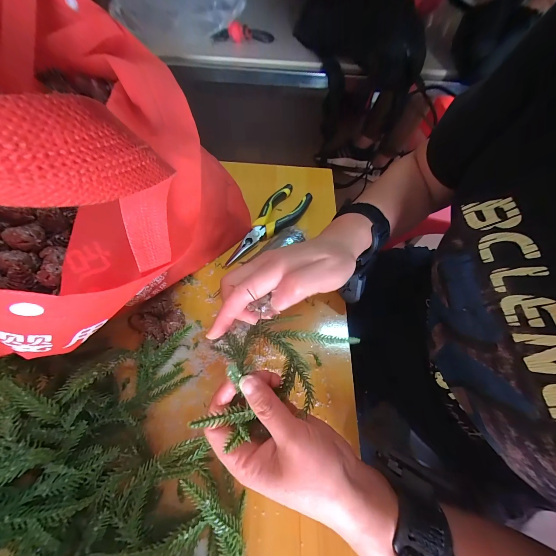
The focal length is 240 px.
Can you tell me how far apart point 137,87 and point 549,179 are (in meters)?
0.417

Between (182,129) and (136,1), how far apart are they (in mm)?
402

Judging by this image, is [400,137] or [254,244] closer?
[254,244]

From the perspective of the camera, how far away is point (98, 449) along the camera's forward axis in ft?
0.620

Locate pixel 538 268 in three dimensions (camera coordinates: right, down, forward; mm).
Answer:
(174, -6, 163)

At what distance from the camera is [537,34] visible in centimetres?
18.1

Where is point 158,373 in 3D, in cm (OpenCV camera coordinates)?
(-12.3, 9.9, 25.2)

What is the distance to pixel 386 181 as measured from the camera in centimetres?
30.3

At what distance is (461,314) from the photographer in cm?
19.1

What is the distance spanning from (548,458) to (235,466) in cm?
18.4

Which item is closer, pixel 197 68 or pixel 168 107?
pixel 168 107

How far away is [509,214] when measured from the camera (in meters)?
0.180

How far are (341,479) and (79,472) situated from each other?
0.191 metres

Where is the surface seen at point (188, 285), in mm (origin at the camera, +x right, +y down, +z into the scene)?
(-112, 9, 304)

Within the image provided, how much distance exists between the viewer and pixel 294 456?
0.512 feet

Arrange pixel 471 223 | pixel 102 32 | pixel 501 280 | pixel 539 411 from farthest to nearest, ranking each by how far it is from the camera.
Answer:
pixel 102 32, pixel 471 223, pixel 501 280, pixel 539 411

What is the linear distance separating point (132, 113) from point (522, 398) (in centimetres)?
39.2

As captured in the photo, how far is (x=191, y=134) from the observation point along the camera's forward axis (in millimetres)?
233

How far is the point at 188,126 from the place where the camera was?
23.8cm

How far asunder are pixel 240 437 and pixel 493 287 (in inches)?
8.30

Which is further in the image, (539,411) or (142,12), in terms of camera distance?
(142,12)

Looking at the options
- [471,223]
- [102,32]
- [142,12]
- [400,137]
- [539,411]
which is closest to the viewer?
[539,411]

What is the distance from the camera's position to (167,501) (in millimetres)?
210
